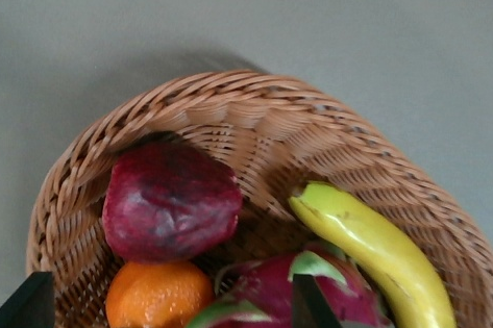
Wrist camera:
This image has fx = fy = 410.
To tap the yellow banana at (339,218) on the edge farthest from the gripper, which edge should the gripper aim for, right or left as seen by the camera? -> Right
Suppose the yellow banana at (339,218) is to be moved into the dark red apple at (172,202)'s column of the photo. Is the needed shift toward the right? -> No
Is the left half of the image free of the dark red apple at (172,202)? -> No
